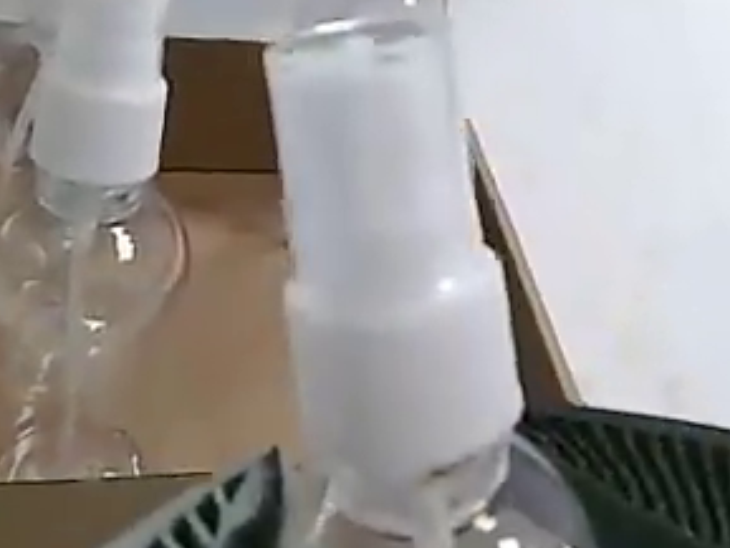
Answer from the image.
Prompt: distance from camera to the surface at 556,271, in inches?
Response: 15.2 inches.

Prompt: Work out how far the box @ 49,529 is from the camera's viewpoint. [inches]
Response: Somewhere near 9.8 inches.

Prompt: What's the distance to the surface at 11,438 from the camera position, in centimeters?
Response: Maybe 28.8 centimeters.

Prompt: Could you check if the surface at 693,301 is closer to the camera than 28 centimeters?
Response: no

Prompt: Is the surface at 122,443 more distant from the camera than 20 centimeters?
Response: yes

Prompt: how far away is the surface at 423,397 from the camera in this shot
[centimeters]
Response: Roughly 12.4 centimeters from the viewpoint.

